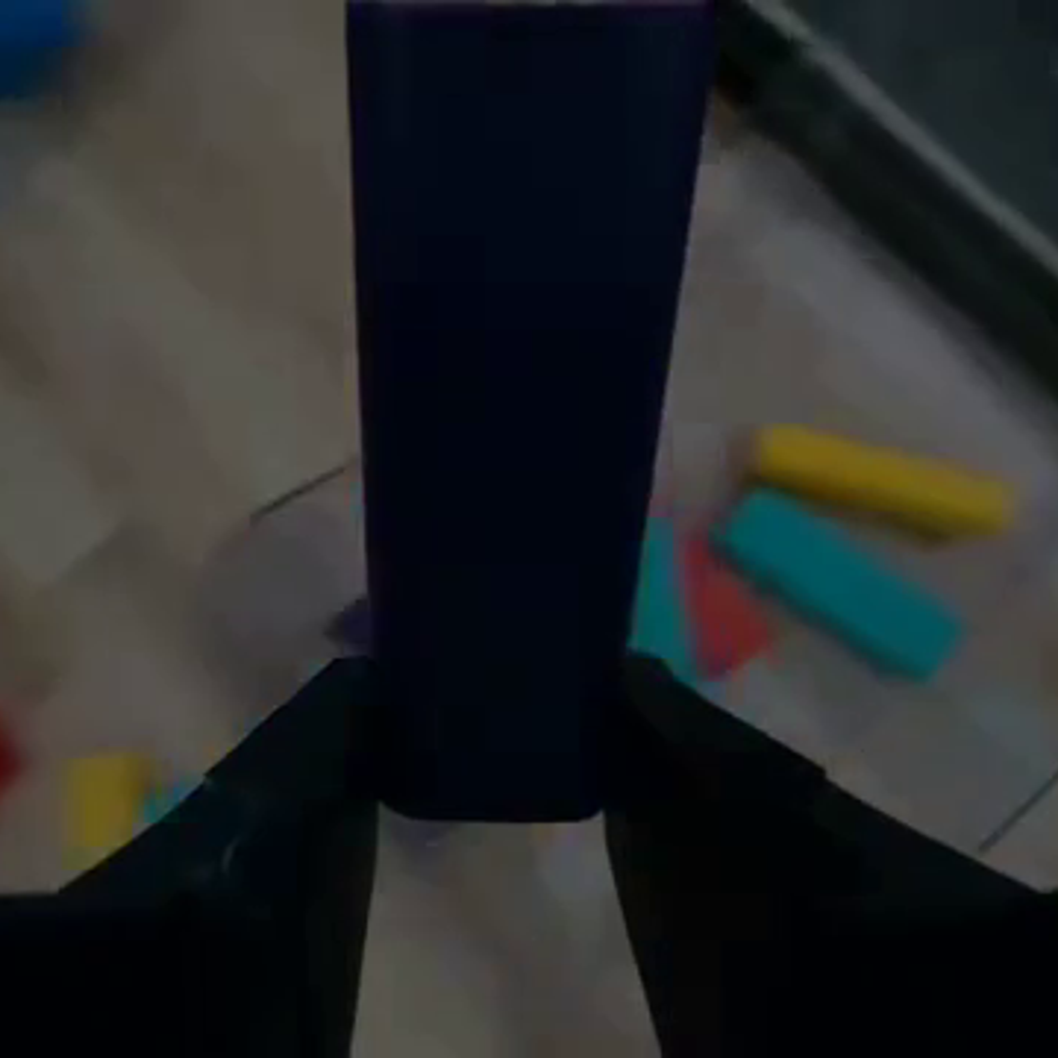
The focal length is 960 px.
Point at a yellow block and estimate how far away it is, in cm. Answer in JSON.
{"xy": [941, 501], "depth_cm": 28.3}
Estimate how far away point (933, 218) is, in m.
0.31
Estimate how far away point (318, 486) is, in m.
0.32
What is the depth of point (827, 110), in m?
0.32
